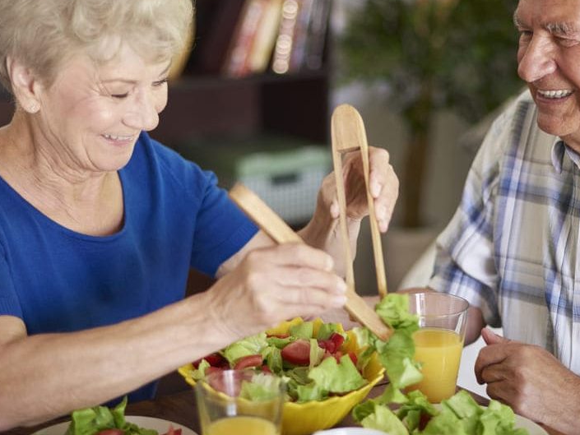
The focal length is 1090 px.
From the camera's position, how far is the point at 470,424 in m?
1.36

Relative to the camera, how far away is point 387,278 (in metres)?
4.27

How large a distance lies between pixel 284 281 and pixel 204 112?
9.61 feet

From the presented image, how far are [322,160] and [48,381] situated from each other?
2.68 metres

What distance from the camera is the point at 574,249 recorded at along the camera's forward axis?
1865 millimetres

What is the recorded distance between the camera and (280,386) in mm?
1244

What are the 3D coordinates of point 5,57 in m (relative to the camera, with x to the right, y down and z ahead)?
(-0.42, -0.24, 1.63)

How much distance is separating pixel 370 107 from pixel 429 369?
313 cm

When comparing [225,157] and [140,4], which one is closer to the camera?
[140,4]

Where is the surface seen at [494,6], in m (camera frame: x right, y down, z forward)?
(0.75, -0.78, 3.98)

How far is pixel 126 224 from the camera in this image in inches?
71.6

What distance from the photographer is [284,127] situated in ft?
13.9

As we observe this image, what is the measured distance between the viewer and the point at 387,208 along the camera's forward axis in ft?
5.30

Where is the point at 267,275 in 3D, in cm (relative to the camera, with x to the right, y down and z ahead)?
(-3, 7, 131)

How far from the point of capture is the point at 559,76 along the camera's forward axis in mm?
1791

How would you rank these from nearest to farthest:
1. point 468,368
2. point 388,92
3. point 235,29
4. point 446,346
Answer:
point 446,346 → point 468,368 → point 235,29 → point 388,92

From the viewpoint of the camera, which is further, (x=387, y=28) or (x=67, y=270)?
(x=387, y=28)

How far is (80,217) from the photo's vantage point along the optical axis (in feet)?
5.81

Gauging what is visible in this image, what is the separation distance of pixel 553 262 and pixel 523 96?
0.36m

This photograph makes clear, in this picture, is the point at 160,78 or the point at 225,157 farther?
the point at 225,157

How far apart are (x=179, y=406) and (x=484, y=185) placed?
31.0 inches

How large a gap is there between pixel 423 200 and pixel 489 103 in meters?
0.66

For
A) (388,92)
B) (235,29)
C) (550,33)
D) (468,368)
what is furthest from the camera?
(388,92)
